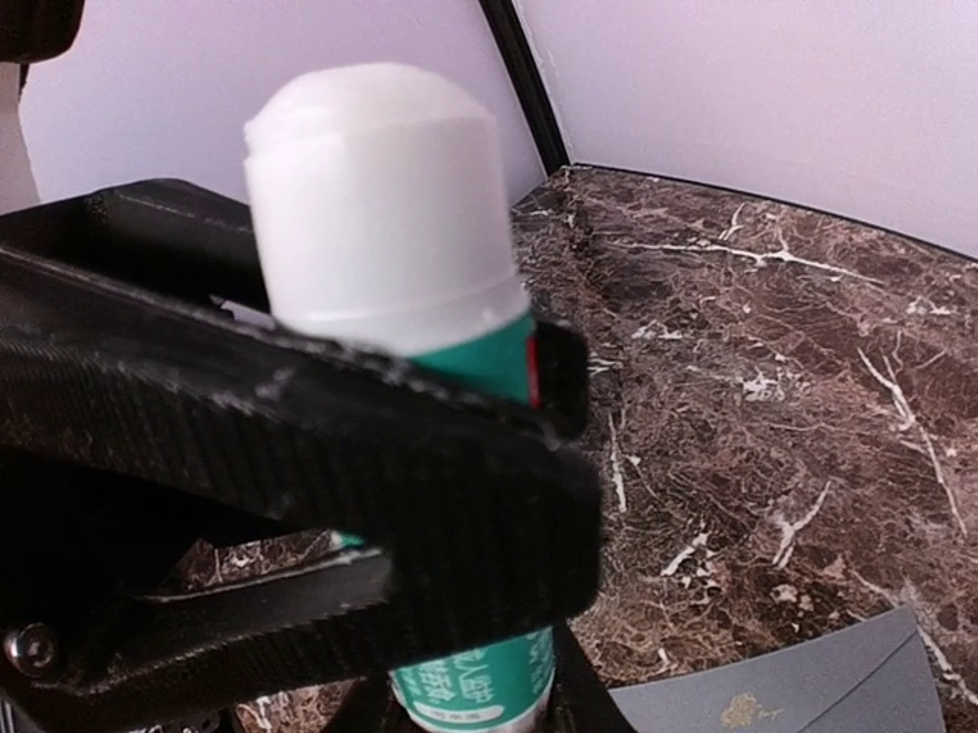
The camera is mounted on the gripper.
Input: Determine the left-right offset of the small white cap seen at column 375, row 168 from the fingertips. No need to be exact.
Output: left: 7 mm
Input: Determine the left-right offset of the envelope seen at column 861, row 678 from the fingertips. No need to be exact.
Output: right: 214 mm
Input: In the wrist camera's image, what's the vertical gap between the envelope seen at column 861, row 678 and the gripper's pointing direction? No need to be exact.
Output: down: 154 mm
Input: In the wrist image, what vertical offset does the small white cap seen at column 375, row 168 have from the end effector's pointing axis? No need to be exact.
Output: up: 85 mm
